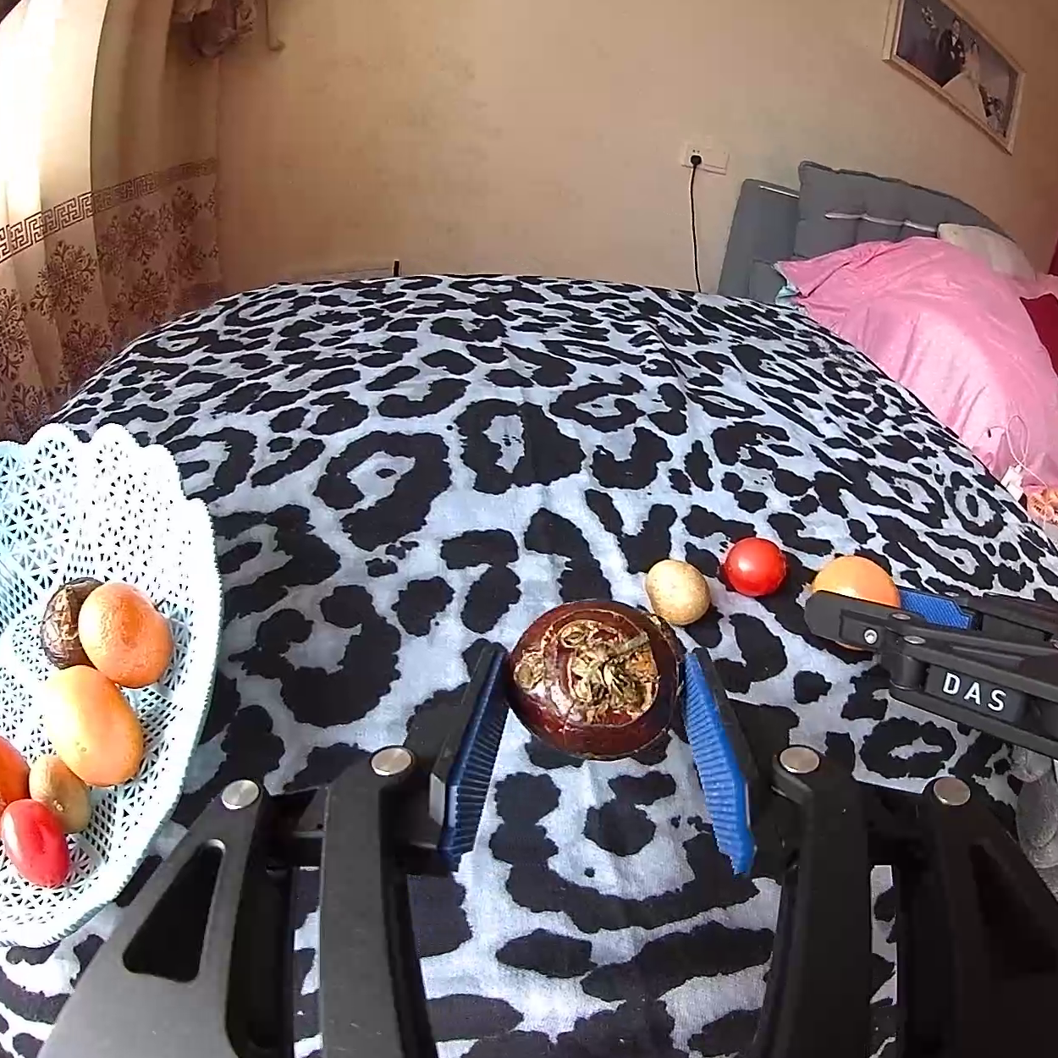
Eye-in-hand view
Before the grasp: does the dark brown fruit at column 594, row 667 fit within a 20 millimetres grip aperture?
no
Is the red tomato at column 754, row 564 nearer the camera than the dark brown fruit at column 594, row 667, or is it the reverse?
the dark brown fruit
